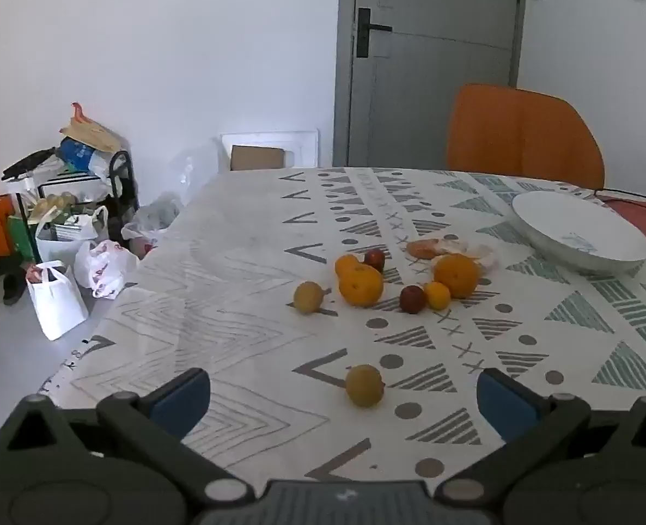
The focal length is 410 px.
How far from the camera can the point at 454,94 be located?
5.793 ft

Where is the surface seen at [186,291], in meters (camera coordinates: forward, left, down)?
(0.377, 0.132, 0.027)

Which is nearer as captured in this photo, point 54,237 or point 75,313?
point 75,313

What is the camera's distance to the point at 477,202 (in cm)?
58.0

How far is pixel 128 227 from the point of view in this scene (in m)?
1.711

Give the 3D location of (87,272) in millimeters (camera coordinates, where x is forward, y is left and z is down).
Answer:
(1477, 974, 34)

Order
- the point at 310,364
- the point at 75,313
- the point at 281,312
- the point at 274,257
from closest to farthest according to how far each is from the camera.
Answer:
the point at 310,364 < the point at 281,312 < the point at 274,257 < the point at 75,313

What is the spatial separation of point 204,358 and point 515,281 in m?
0.319

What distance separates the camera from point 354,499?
0.056m

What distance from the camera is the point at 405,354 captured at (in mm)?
310

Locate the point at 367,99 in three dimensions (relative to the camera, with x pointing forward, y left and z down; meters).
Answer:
(1.776, -0.199, -0.758)

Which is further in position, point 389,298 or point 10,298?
point 10,298

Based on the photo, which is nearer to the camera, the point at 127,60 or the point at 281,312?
the point at 281,312

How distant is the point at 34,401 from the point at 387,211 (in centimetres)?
49.5

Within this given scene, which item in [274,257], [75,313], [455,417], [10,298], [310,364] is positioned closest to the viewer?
[455,417]

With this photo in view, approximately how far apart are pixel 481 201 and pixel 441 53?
4.694ft

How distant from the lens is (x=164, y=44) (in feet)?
5.231

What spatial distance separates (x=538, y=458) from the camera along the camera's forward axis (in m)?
0.063

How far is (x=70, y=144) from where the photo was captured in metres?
1.592

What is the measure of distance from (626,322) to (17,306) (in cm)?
218.5

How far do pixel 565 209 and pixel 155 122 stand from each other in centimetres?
182.1

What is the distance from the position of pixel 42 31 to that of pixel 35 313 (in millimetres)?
1417

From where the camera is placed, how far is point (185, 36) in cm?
158.7
